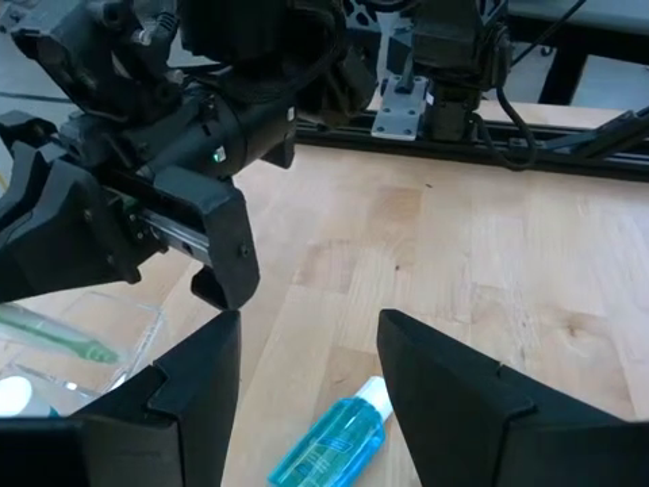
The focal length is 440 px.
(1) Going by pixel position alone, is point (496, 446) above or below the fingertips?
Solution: below
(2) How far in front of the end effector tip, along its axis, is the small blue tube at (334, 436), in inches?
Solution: 3.8in
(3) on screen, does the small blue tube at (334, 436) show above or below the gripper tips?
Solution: below
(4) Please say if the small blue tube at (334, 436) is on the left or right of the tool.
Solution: right
